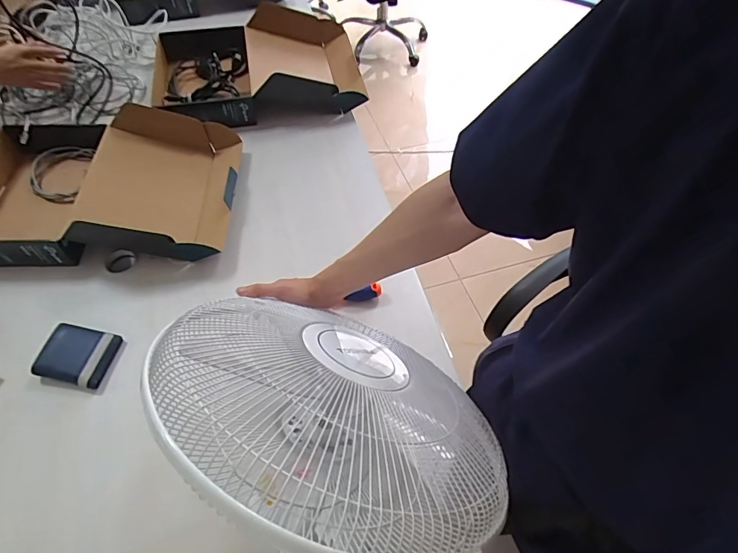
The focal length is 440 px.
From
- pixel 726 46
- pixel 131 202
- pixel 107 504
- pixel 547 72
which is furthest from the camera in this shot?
pixel 131 202

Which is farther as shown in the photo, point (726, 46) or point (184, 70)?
point (184, 70)

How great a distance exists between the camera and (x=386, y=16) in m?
2.211

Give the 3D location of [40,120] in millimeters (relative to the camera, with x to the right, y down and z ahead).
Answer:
(-751, -356, 979)

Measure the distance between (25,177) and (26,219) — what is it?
0.394 ft

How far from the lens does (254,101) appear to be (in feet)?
3.265

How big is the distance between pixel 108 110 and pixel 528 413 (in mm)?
1102

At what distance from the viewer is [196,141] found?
3.161ft

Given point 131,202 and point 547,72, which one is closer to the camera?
point 547,72

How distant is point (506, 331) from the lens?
3.197ft

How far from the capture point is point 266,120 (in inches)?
41.49

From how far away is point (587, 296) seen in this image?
1.196 feet

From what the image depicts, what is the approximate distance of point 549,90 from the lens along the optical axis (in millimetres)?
345

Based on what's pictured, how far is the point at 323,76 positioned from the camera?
1.157 m

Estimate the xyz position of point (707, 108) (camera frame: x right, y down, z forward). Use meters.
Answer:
(0.177, -0.088, 0.241)

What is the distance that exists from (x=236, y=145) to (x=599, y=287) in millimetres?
859

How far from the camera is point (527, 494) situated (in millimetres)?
450

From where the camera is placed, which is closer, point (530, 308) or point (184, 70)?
point (530, 308)

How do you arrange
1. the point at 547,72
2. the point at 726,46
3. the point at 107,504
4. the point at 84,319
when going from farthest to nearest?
the point at 84,319 → the point at 107,504 → the point at 547,72 → the point at 726,46

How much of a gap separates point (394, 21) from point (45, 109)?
178.7 cm

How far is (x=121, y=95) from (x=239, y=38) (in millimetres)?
320

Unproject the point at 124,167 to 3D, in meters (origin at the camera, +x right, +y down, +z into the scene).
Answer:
(-0.505, -0.224, 0.889)

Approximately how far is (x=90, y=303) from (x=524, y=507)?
2.438ft
